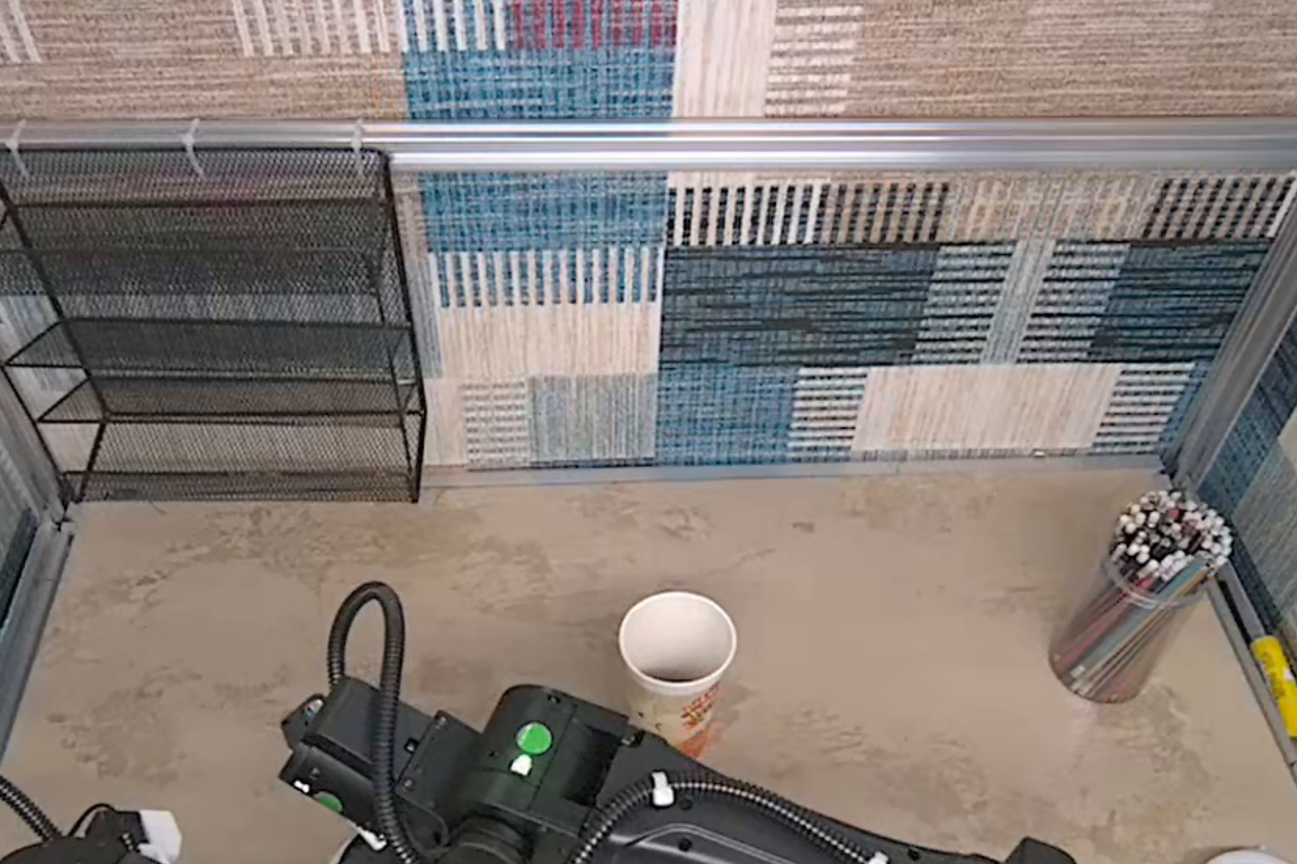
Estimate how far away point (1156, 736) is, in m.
1.032
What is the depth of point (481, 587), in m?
1.149
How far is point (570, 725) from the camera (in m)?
0.536
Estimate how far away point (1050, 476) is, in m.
1.249
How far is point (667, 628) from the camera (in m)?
0.909
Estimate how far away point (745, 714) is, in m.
1.049
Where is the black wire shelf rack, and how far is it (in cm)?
(177, 323), 112.5 cm
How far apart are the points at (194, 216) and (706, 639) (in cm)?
58.3
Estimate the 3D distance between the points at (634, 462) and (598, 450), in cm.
4.2
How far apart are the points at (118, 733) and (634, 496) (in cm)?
54.4
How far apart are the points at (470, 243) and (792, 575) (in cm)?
43.4
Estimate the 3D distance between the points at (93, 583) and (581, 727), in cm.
77.5
